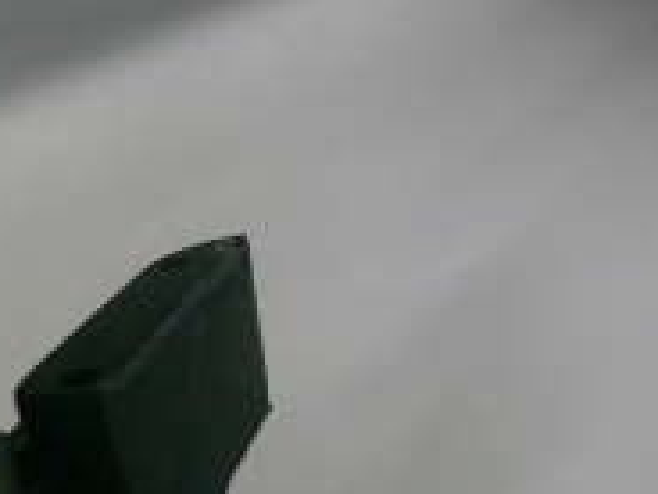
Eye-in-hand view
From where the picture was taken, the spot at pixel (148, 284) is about 3.7in away.
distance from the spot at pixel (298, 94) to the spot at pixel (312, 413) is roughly 3.5in
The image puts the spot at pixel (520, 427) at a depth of 6.3in.
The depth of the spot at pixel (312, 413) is 6.3in.
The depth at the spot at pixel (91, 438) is 3.0in.
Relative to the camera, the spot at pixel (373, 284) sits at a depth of 7.0in.
